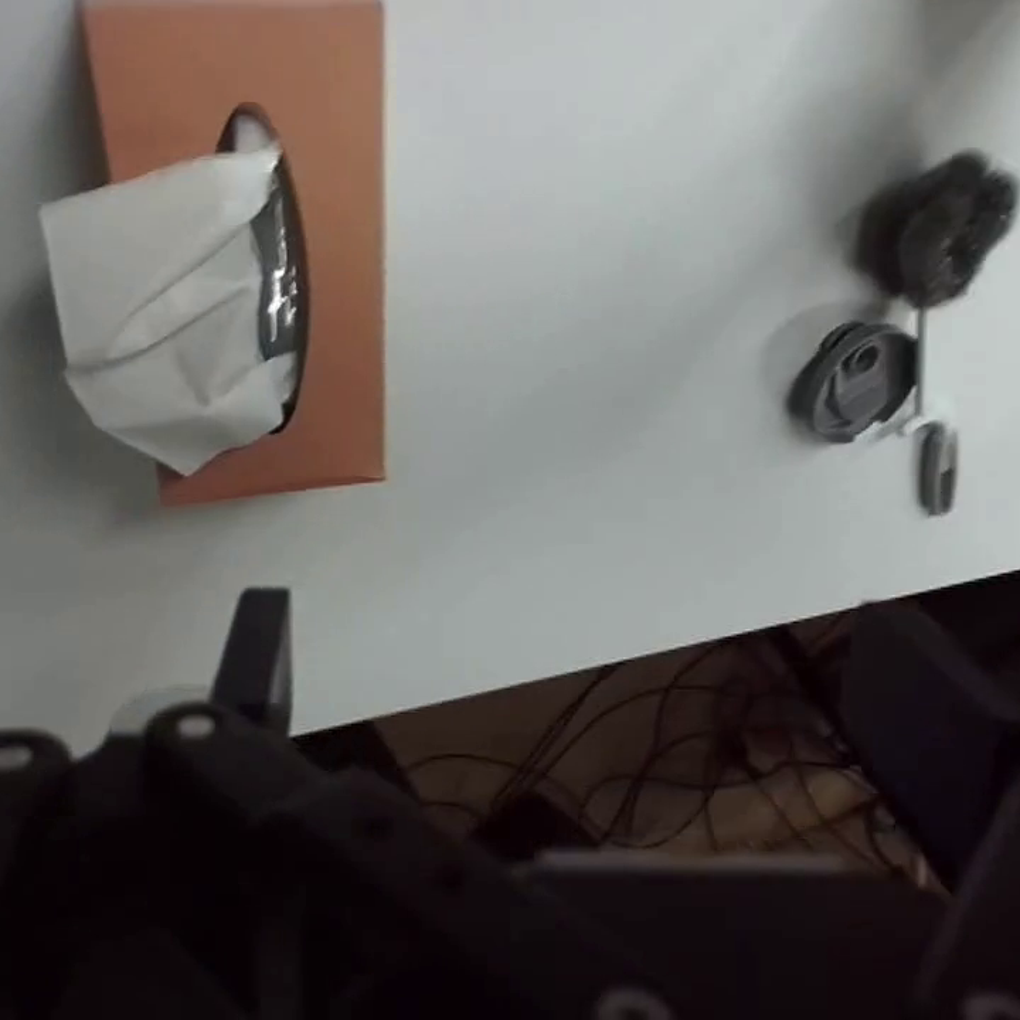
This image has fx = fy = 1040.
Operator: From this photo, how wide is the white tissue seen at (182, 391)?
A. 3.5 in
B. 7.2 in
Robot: A
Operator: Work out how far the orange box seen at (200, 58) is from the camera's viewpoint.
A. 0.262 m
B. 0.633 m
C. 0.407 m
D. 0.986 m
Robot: C
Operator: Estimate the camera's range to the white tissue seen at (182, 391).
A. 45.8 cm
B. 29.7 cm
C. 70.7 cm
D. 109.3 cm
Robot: A
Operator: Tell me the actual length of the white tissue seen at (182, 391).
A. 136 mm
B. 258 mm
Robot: A
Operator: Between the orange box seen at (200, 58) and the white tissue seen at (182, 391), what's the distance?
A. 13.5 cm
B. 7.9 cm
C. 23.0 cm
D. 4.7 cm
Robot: A
